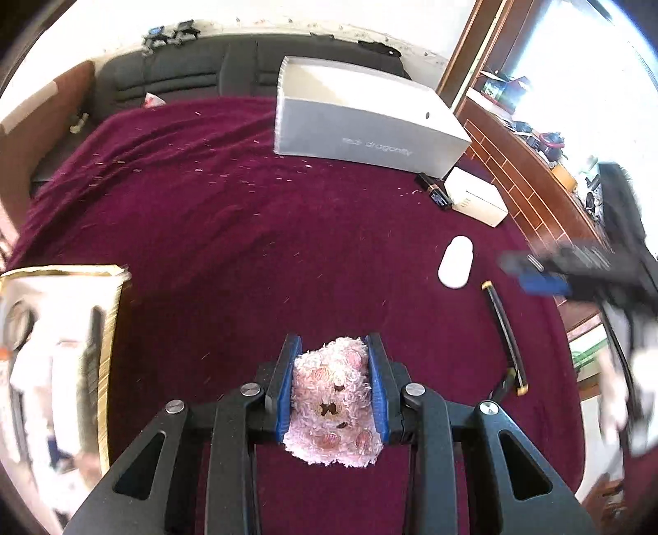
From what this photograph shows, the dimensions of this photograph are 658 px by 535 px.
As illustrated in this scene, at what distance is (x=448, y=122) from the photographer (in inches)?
13.26

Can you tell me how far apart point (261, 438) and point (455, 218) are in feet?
1.234

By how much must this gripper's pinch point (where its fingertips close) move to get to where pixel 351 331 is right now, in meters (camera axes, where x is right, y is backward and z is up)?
(0.019, -0.083, -0.010)

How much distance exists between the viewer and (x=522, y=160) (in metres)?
0.682

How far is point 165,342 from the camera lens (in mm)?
170

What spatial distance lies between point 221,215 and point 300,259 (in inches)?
4.01

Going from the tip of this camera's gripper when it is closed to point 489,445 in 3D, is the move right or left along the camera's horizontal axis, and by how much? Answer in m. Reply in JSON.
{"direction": "right", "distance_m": 0.044}

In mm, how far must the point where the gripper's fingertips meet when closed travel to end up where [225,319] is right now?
106

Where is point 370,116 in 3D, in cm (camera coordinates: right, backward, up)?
(5.1, -26.6, 20.3)

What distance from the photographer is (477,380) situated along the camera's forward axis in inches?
8.29

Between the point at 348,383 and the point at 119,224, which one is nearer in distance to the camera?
the point at 348,383

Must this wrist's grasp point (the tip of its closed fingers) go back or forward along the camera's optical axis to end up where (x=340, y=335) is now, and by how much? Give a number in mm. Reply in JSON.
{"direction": "forward", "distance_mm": 79}

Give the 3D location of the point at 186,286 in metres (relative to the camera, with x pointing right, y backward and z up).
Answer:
(-0.127, -0.199, -0.007)

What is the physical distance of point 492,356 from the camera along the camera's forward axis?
0.754 ft

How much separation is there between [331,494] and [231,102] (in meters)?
0.614

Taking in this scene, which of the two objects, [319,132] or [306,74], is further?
[306,74]

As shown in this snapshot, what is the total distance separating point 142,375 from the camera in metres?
0.150

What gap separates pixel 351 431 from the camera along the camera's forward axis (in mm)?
86

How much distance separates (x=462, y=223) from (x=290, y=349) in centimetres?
34.2

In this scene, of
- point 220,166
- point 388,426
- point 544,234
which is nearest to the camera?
point 388,426

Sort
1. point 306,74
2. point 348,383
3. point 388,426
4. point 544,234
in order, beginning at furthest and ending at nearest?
point 544,234
point 306,74
point 348,383
point 388,426

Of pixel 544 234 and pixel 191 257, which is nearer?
pixel 191 257

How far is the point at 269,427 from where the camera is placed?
0.064 metres

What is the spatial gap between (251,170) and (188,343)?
0.226 meters

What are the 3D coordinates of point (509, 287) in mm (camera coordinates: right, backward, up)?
(257, -294, -12)

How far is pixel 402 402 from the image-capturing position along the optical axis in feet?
0.245

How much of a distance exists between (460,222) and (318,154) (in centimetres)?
23.5
